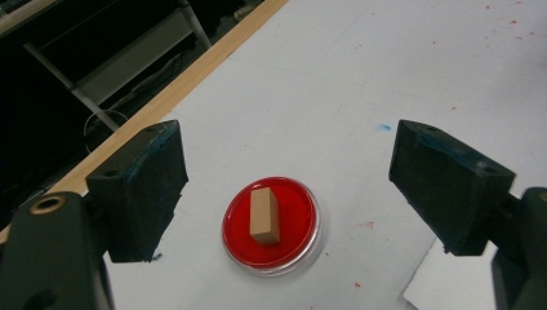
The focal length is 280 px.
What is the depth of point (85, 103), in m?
1.39
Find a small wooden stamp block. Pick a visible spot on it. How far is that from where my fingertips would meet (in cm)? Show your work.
Where the fingertips would meet: at (286, 143), depth ~ 10.8 cm
Small wooden stamp block: at (265, 216), depth ~ 19.4 cm
Forward = object depth - fingertip depth = 19.4 - 10.8 = 8.6 cm
Right of the fingertips ~ -1.1 cm
Down from the fingertips ~ 4.7 cm
Straight-line distance = sqrt(forward**2 + right**2 + down**2) = sqrt(8.6**2 + (-1.1)**2 + 4.7**2) = 9.9 cm
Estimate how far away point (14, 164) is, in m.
1.33
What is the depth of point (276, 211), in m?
0.21
